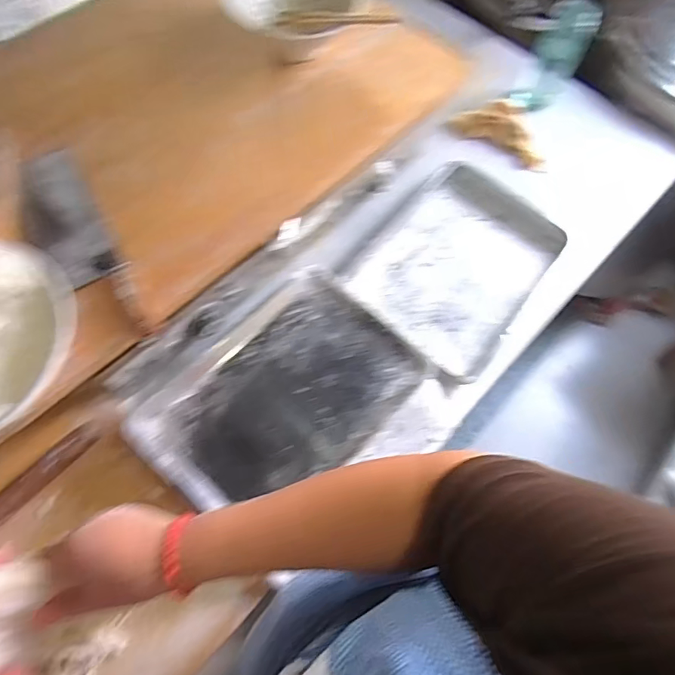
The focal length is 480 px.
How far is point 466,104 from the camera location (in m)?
0.986

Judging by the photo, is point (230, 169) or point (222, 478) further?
point (230, 169)

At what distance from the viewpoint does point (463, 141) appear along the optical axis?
99.9cm

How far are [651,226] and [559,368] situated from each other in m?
0.520

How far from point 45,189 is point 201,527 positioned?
0.483 meters

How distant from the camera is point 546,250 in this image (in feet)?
2.793

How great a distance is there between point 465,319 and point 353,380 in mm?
272

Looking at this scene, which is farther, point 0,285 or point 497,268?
point 497,268

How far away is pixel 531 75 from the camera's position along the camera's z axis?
1.003m

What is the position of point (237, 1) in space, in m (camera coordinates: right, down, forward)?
(-0.152, -0.509, 0.724)

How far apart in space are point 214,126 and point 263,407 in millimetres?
417

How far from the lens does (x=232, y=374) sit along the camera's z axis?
64.3cm

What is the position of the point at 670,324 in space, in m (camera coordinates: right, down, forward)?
(1.094, -0.043, 1.570)

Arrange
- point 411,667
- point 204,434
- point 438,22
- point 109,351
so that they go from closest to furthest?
point 411,667
point 109,351
point 204,434
point 438,22

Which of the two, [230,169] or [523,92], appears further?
[523,92]

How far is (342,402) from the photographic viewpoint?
0.635 meters

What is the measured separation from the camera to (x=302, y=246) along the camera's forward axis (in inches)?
31.31

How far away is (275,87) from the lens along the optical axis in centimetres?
73.6

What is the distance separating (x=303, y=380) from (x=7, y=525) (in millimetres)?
413

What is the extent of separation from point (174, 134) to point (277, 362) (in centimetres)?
36.3

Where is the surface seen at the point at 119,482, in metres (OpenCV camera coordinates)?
(-0.294, 0.196, 0.645)

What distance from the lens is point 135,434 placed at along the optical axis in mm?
594

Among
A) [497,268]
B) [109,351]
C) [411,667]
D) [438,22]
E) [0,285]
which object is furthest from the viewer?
[438,22]
